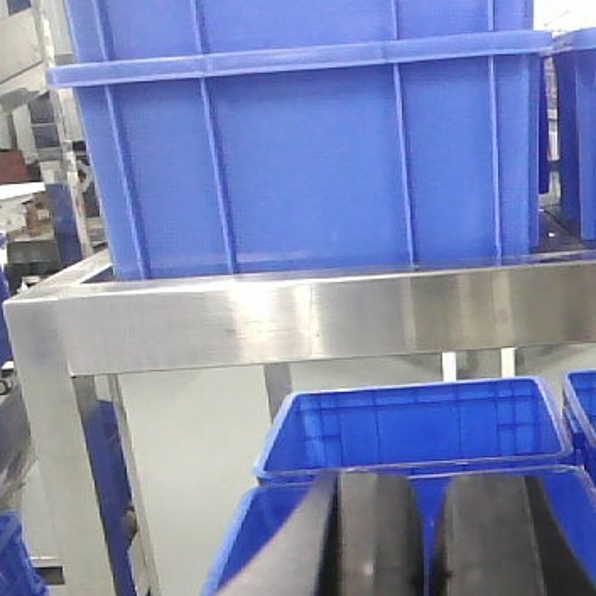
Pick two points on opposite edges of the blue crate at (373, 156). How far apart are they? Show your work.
True span ≈ 32.0 cm
Edge pixels: (96, 178), (537, 144)
Span in the image = √((537 - 96)² + (178 - 144)²) = 442 px
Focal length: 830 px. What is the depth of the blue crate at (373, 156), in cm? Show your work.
Depth = focal length × true span / span in the image = 830 × 32.0 / 442 = 60.1 cm
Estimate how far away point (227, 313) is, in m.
0.579
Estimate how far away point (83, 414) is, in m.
0.607
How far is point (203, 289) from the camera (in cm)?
57.4
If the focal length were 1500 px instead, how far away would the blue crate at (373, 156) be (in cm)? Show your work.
Depth = focal length × true span / span in the image = 1500 × 32.0 / 442 = 108.6 cm
